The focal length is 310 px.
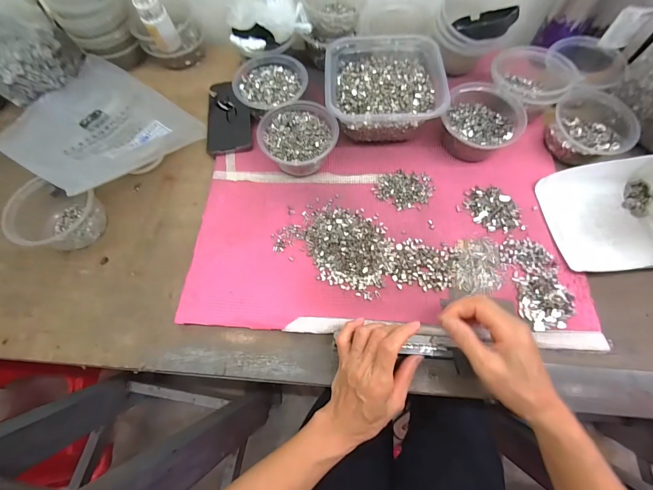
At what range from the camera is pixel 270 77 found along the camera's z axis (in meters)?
0.499

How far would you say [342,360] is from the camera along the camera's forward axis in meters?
0.350

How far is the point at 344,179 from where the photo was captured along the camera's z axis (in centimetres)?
47.8

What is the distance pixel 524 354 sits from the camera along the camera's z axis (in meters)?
0.287

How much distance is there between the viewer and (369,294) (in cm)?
40.3

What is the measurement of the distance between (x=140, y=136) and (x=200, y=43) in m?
0.250

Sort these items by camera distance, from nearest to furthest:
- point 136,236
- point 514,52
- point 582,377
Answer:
point 582,377 → point 136,236 → point 514,52

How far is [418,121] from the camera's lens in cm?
45.9

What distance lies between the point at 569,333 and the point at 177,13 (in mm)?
796

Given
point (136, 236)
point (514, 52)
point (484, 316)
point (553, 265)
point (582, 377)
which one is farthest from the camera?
point (514, 52)

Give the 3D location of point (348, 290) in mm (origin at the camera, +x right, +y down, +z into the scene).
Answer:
(29, 59, 407)

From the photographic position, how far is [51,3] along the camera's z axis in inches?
19.45

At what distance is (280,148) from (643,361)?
1.702ft

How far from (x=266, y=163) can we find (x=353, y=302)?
0.259m

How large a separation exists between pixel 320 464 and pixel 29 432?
2.053 feet

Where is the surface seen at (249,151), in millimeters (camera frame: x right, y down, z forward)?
(-124, -150, 502)

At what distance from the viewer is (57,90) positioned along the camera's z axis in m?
0.535

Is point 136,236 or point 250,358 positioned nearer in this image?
point 250,358

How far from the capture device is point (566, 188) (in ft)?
1.485

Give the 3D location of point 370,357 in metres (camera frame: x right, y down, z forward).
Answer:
(0.046, 0.117, 0.325)

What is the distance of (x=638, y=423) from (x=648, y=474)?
12.4 cm

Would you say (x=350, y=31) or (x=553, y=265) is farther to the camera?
(x=350, y=31)

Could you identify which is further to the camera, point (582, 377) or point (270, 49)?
point (270, 49)
